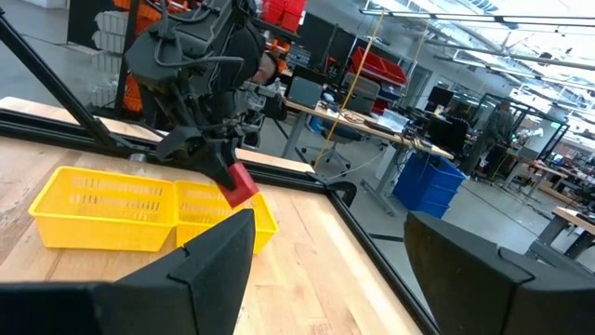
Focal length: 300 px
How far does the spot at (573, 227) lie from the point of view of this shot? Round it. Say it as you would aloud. Two hundred thirty-three centimetres
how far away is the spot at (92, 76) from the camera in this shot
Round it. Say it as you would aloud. Two hundred ninety-three centimetres
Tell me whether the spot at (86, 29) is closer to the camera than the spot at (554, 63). Yep
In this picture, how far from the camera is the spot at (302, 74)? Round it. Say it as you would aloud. Two hundred fourteen centimetres
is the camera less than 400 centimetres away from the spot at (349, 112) Yep
